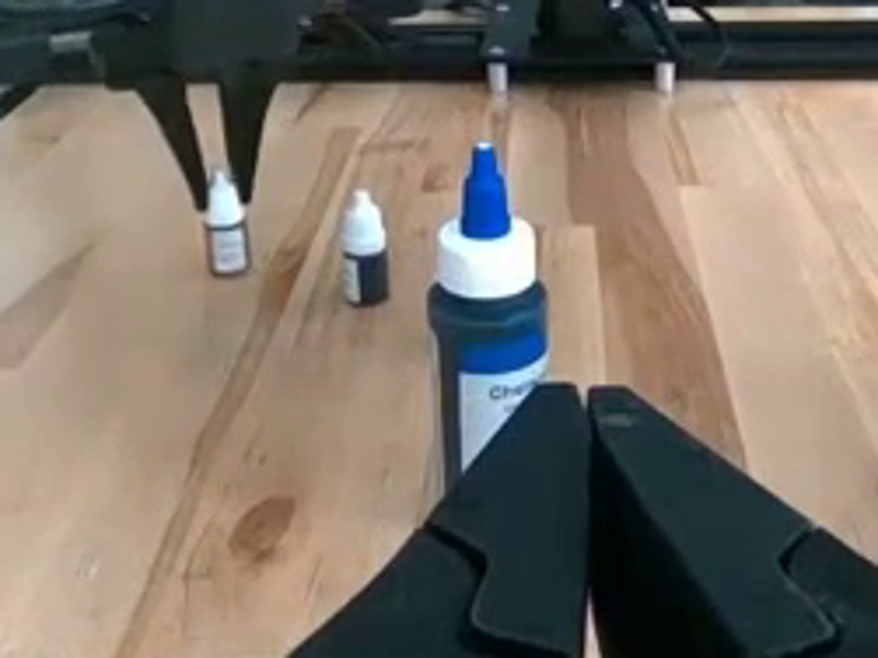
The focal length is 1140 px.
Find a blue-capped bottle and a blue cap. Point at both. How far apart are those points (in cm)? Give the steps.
Blue-capped bottle: at (484, 299), depth ≈ 31.0 cm
Blue cap: at (484, 218), depth ≈ 31.0 cm
Difference in the image plane ≈ 2.2 cm
Depth difference = 31.0 - 31.0 = 0.0 cm
Total distance = sqrt(difference in the image plane^2 + depth difference^2) = sqrt(2.2^2 + 0.0^2) = 2.2 cm
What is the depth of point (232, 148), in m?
0.487
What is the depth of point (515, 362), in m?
0.319
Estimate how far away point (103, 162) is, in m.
0.635
